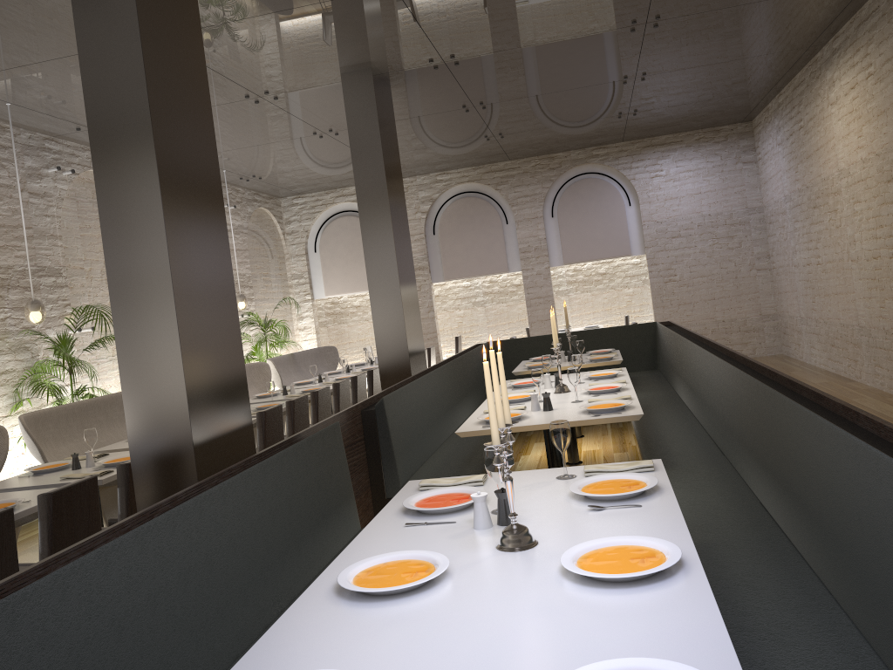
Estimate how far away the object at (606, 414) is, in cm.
451.0
